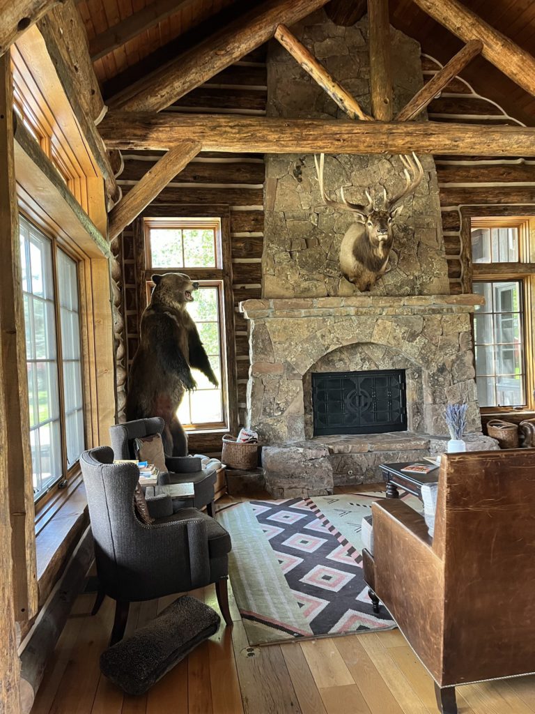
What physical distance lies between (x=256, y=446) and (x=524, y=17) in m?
5.02

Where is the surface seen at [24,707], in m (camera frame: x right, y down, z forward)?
(-0.87, 1.26, 1.86)

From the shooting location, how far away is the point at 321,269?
19.4ft

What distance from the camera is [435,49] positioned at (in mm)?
6297

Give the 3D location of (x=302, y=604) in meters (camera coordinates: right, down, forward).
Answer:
(0.21, 1.46, 3.06)

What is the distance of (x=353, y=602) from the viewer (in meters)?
3.06

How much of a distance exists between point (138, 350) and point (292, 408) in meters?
1.87

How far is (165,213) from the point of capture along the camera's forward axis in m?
6.18

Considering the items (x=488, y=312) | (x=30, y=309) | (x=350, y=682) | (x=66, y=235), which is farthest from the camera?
(x=488, y=312)

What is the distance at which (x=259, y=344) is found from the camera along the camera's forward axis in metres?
5.72

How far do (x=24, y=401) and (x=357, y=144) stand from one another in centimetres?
390

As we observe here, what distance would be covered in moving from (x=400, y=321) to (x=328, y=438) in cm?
158

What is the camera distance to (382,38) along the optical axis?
16.2 feet

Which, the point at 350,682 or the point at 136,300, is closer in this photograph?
the point at 350,682

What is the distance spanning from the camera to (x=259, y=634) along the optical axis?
274cm

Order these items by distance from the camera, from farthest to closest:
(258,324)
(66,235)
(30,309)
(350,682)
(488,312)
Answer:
(488,312) > (258,324) > (66,235) > (30,309) > (350,682)

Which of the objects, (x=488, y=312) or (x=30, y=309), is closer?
(x=30, y=309)

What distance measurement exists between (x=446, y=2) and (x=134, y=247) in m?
3.98

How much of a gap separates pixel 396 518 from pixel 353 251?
3870 millimetres

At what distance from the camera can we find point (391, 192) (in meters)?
6.06

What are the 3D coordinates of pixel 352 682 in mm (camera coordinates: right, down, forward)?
(380, 1448, 2314)

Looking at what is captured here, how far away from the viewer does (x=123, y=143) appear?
4.42 m

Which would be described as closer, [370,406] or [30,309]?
[30,309]
